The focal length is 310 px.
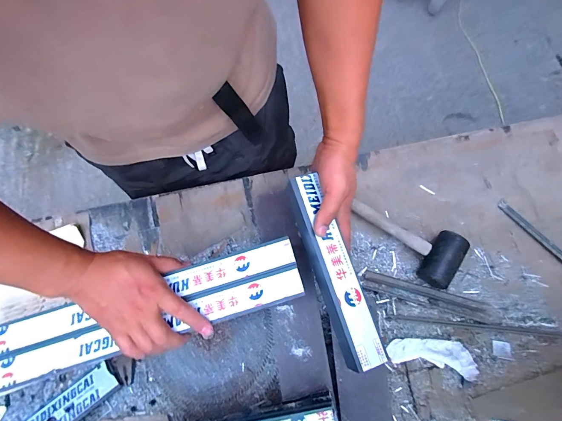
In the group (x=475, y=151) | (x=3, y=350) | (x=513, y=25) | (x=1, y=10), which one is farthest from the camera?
(x=513, y=25)

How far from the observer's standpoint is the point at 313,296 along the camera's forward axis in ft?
1.725

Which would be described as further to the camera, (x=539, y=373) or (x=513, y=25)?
(x=513, y=25)

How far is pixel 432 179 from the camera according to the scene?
62.9 cm

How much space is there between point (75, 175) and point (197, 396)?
51.36 inches

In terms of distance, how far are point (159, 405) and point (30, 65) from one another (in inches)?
22.52

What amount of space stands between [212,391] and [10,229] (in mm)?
414

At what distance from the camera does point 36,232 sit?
0.378 meters

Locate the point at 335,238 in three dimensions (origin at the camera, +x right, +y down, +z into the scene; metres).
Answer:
(0.076, 0.039, 0.431)

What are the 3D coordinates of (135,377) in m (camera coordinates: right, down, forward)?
(-0.266, 0.307, 0.596)

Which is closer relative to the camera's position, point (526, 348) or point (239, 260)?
point (239, 260)

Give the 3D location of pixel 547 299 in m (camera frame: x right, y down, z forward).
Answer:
(0.496, 0.165, 0.558)

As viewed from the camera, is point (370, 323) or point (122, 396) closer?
point (370, 323)

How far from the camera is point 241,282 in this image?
0.460m

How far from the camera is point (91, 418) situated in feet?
1.922

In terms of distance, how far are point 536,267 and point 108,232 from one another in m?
0.845

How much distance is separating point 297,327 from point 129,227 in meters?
0.401

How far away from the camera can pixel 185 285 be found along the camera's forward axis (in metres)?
0.465

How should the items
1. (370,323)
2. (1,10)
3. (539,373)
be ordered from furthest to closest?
1. (539,373)
2. (370,323)
3. (1,10)

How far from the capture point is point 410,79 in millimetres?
1504

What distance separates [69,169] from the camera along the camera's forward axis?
1.510 metres

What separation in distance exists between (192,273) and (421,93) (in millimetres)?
1430

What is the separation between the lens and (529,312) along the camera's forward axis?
1.831 ft
